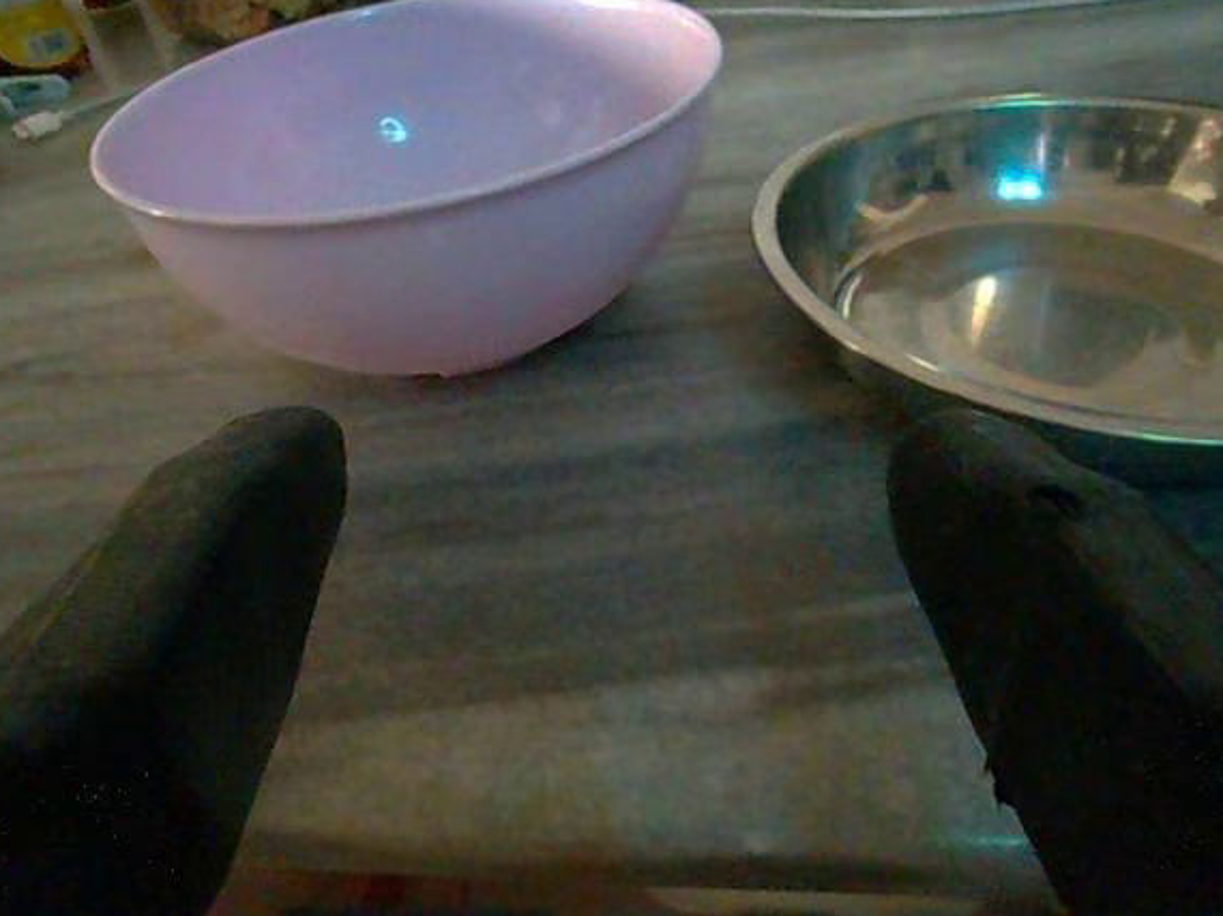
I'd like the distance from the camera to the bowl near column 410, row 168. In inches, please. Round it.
It's roughly 10in from the lens.
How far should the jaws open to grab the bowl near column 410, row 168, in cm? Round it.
About 12cm.
